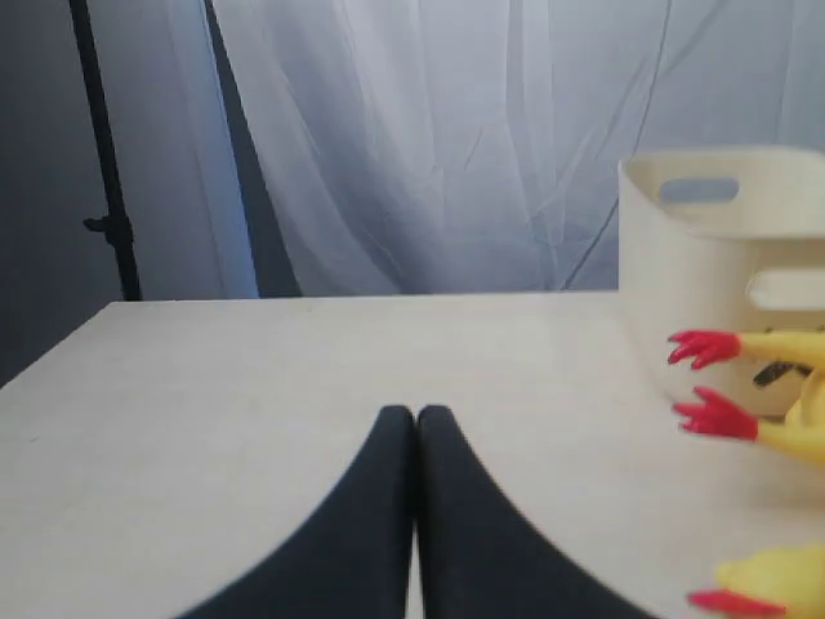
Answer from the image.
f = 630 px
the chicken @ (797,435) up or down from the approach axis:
Down
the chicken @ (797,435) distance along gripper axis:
21.3 centimetres
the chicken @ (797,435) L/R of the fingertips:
Right
